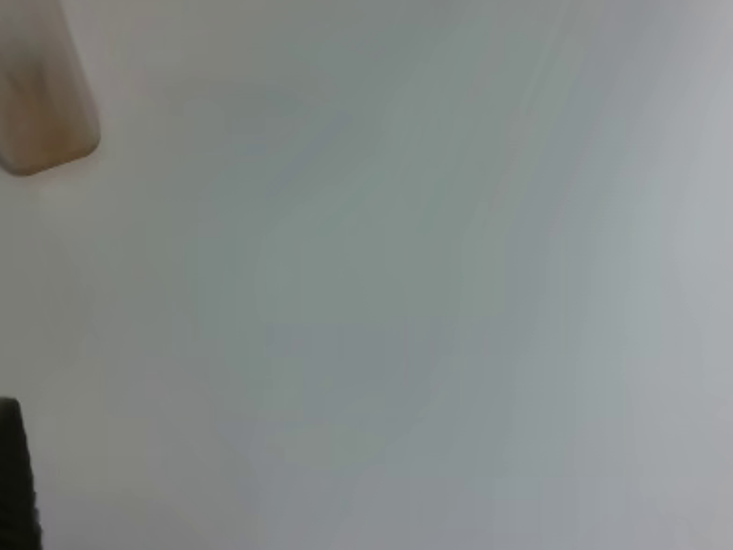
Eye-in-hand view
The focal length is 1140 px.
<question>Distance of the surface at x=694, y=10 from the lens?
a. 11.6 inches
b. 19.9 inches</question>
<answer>b</answer>
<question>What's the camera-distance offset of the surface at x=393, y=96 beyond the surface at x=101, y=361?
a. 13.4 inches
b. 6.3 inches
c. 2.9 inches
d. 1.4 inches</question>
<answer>c</answer>
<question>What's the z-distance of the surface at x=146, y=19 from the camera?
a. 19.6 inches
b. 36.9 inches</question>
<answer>a</answer>
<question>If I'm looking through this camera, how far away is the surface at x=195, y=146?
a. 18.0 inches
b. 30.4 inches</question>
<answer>a</answer>
